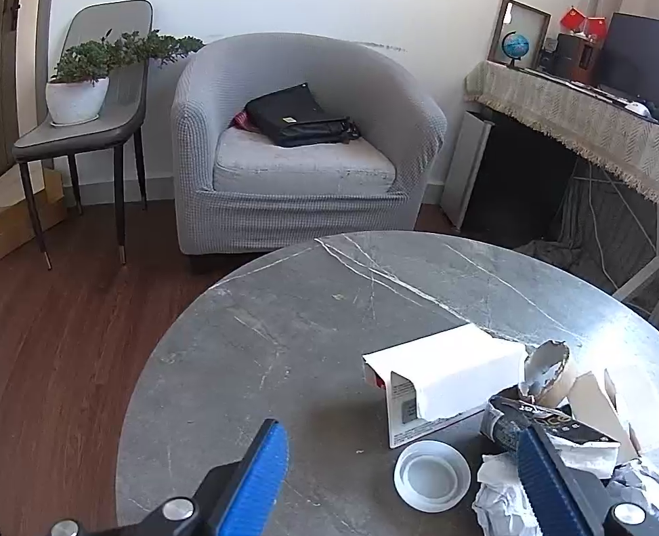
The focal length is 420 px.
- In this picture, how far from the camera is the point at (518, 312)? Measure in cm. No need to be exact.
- The estimated depth of the point at (518, 312) from the camera is 34 cm.
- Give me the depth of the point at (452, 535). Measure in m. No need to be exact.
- The point at (452, 535) has a depth from the camera of 0.17 m.
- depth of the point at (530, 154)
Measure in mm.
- The point at (530, 154) sits 1465 mm from the camera.
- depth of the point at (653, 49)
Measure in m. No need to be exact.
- The camera is separated from the point at (653, 49) by 1.03 m.
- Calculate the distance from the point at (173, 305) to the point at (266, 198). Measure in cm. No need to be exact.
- The distance from the point at (173, 305) to the point at (266, 198) is 39 cm.
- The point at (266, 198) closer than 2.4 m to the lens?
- yes
